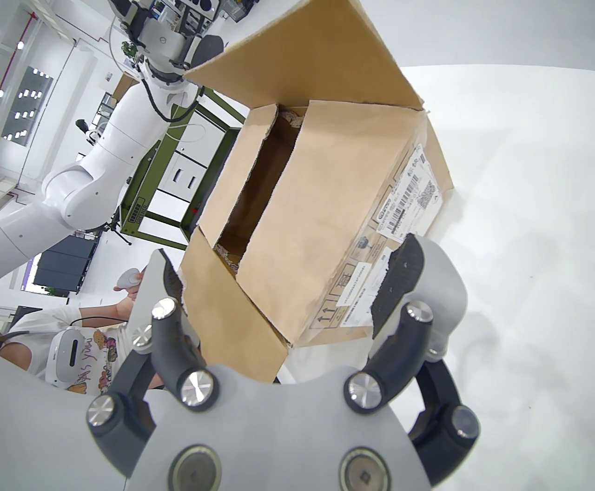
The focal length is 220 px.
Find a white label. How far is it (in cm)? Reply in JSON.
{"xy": [360, 273], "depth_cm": 21.0}
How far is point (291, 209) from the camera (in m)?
0.237
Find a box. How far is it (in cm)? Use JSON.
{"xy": [335, 166], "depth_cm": 21.3}
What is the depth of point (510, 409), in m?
0.188
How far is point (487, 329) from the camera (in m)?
0.221
